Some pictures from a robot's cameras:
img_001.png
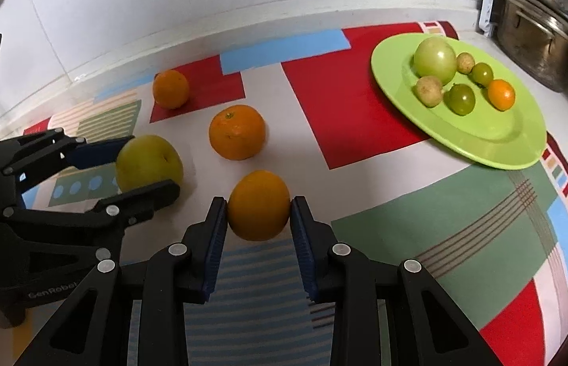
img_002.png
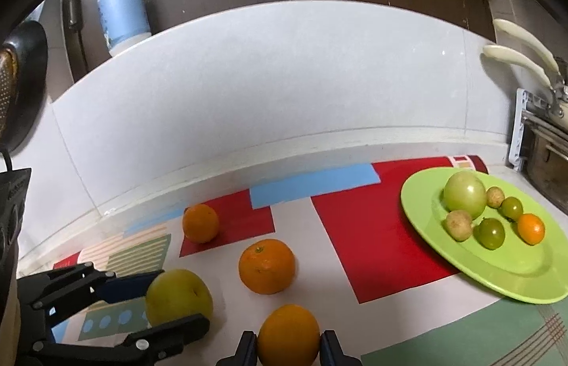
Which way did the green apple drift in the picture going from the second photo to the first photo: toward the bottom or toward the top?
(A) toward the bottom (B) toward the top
(B) toward the top

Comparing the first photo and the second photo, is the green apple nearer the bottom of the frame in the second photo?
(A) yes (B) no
(A) yes

